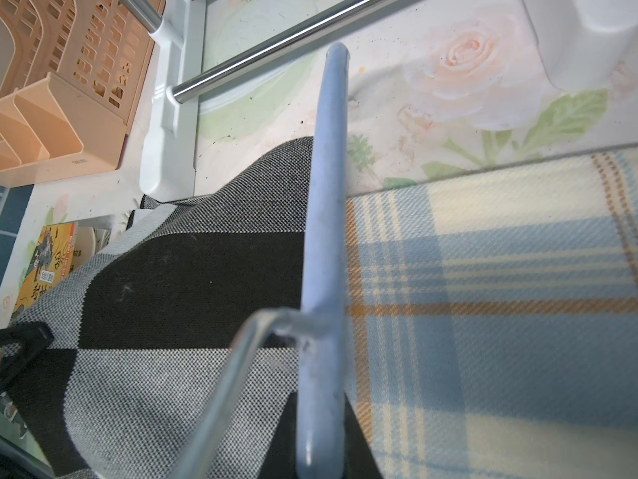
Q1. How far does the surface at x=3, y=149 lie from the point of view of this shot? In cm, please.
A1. about 40.9 centimetres

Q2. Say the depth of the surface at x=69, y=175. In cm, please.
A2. about 40.0 centimetres

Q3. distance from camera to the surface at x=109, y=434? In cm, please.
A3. about 15.6 centimetres

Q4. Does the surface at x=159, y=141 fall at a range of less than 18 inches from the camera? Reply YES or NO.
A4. YES

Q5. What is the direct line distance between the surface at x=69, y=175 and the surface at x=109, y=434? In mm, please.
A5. about 404 millimetres

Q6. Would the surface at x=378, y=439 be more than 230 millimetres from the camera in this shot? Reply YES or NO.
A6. NO

